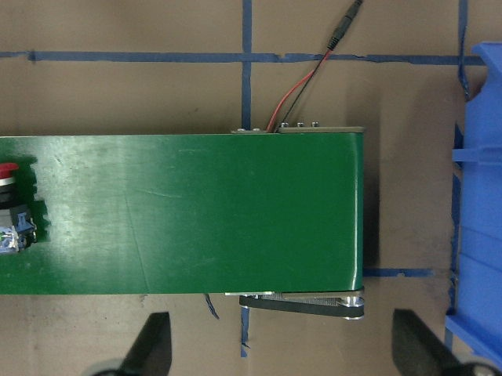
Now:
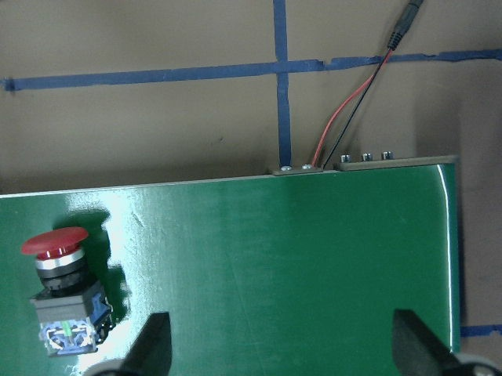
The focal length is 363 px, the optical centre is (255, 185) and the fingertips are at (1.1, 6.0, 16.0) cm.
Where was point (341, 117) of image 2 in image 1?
[290, 99]
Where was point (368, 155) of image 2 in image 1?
[301, 123]
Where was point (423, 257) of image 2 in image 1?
[337, 203]
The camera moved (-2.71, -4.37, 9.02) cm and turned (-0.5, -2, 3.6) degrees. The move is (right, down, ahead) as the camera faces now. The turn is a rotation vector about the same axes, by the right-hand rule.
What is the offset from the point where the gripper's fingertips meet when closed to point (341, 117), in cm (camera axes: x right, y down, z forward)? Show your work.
Match in image 1: (290, 99)
Lens distortion: small
Without the rotation = (290, 99) rotated by (0.5, 2, -3.6) degrees = (297, 93)
Disparity in x = 297 - 341 = -44 px
Pixels from centre = 297 - 255 = 42 px
Depth = (focal length × move right - pixels from centre × move ahead) / disparity = (363 × (-2.71) - 42 × 9.02) / (-44) = (-983.73 - 378.84) / (-44) = -1362.57 / (-44) = 31.0 cm
Right of the camera = (x - centre x) × depth / focal length = (341 - 255) × 31.0 / 363 = 7.3 cm
Down from the camera = (y - centre y) × depth / focal length = (117 - 185) × 31.0 / 363 = -5.8 cm
From the fingertips = (right, down, depth) - fingertips = (7.3, -5.8, 31.0) - (1.1, 6.0, 16.0) = (6.2, -11.8, 15.0) cm
Between the fingers? no
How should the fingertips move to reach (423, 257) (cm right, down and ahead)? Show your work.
Match in image 1: (337, 203)
Lens distortion: small
Without the rotation = (337, 203) rotated by (0.5, 2, -3.6) degrees = (351, 194)
Disparity in x = 351 - 423 = -72 px
Pixels from centre = 351 - 255 = 96 px
Depth = (focal length × move right - pixels from centre × move ahead) / disparity = (363 × (-2.71) - 96 × 9.02) / (-72) = (-983.73 - 865.92) / (-72) = -1849.65 / (-72) = 25.7 cm
Right of the camera = (x - centre x) × depth / focal length = (423 - 255) × 25.7 / 363 = 11.9 cm
Down from the camera = (y - centre y) × depth / focal length = (257 - 185) × 25.7 / 363 = 5.1 cm
From the fingertips = (right, down, depth) - fingertips = (11.9, 5.1, 25.7) - (1.1, 6.0, 16.0) = (10.8, -0.9, 9.7) cm
Between the fingers? no
